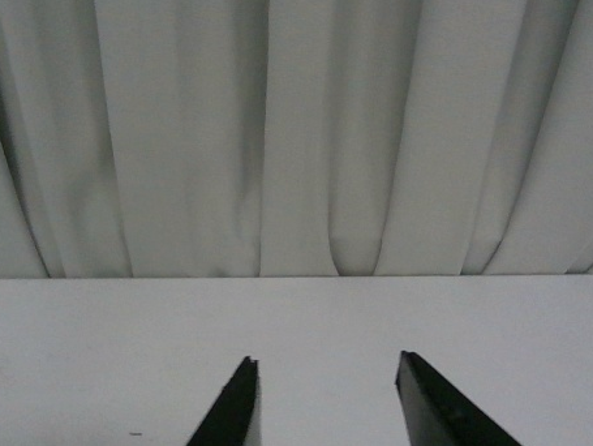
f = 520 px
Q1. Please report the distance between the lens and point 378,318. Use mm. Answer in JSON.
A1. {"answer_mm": 521}

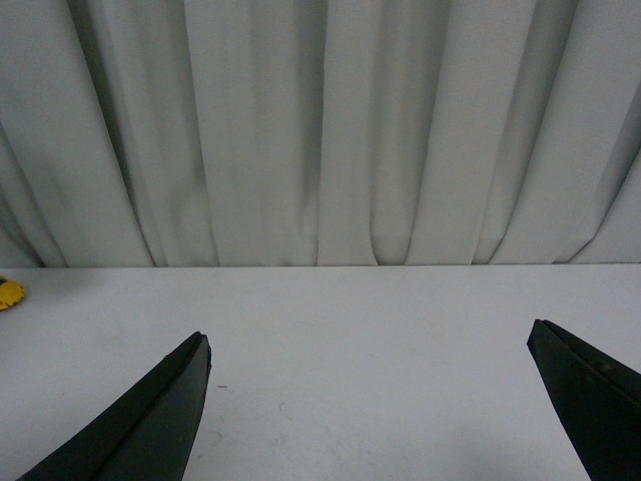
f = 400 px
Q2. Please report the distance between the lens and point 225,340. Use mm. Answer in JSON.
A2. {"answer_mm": 456}

